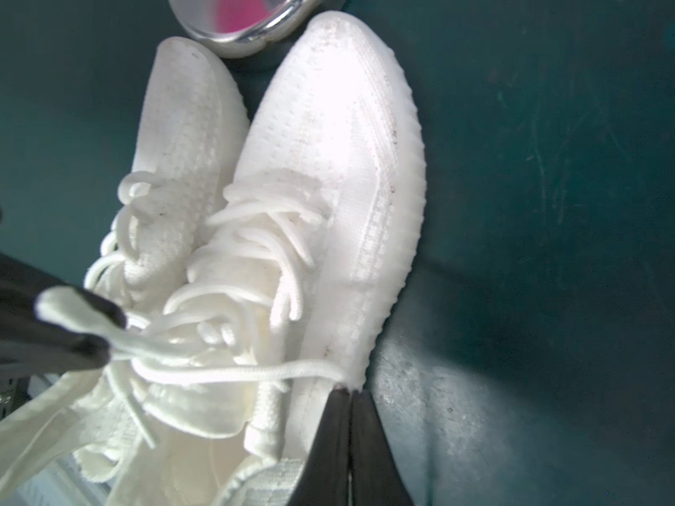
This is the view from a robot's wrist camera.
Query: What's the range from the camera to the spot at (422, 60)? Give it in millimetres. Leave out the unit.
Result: 153
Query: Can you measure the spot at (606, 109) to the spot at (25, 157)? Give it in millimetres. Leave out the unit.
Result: 491
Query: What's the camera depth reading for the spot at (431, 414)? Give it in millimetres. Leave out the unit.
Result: 151
